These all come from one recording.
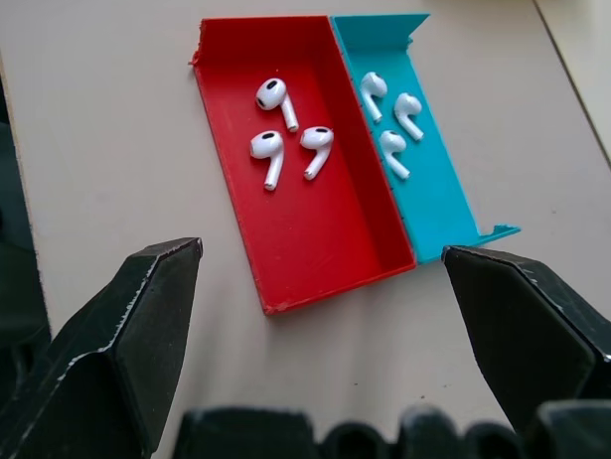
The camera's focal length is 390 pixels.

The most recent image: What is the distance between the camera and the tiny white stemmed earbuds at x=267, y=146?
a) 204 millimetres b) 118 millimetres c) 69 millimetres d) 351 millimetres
a
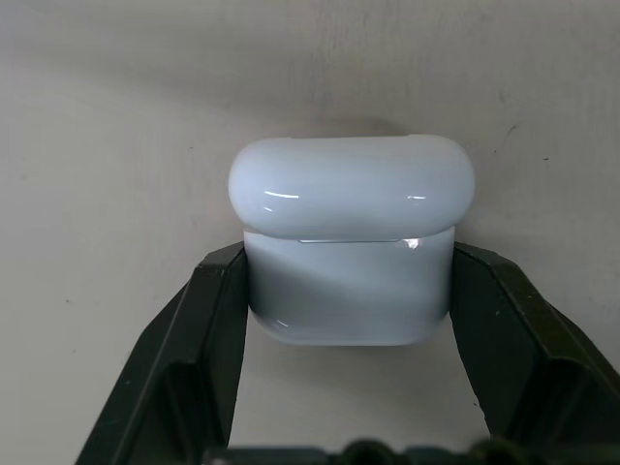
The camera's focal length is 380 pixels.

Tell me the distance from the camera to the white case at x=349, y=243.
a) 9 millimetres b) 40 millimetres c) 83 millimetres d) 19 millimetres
c
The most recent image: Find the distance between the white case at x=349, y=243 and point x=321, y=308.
17 millimetres.
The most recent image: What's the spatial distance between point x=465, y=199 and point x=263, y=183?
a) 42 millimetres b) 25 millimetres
a
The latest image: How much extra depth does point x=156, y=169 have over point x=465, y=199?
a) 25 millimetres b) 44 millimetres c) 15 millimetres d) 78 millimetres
a
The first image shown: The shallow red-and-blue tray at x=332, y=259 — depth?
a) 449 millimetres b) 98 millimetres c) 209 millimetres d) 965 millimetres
c
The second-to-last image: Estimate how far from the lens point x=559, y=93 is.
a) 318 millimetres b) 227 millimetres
a
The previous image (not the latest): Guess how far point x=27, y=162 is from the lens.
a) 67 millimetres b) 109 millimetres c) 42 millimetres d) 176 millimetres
d
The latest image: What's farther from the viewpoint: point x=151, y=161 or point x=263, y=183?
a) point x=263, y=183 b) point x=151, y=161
b
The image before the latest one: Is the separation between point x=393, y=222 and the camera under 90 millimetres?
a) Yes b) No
b
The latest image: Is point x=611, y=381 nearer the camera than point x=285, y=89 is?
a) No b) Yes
b
